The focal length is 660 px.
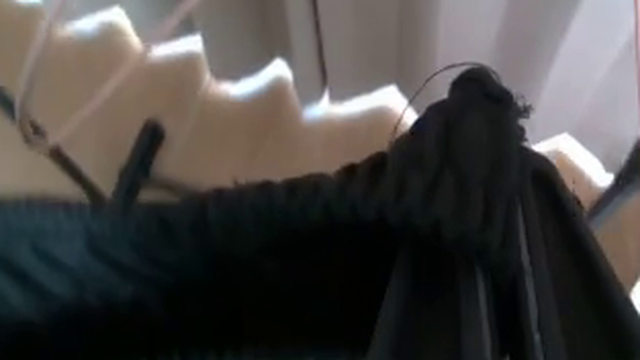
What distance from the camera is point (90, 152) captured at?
55.73 inches

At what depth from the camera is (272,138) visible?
4.609ft

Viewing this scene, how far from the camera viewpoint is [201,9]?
1.217m

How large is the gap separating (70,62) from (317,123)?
535 millimetres

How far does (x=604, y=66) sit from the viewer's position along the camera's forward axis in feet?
3.459

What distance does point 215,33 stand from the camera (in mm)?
1281

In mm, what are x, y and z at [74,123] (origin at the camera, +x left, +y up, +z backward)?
(482, 113, -1442)

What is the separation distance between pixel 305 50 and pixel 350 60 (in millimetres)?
92

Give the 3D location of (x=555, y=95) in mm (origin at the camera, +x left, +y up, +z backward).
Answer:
(-422, 154, -1137)

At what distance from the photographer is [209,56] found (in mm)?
1360

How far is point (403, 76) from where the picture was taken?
4.305 ft

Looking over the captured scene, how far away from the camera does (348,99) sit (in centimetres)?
139.1

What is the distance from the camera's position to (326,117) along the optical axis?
1.414 meters

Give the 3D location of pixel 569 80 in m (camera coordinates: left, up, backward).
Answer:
(-0.432, 0.173, -1.094)
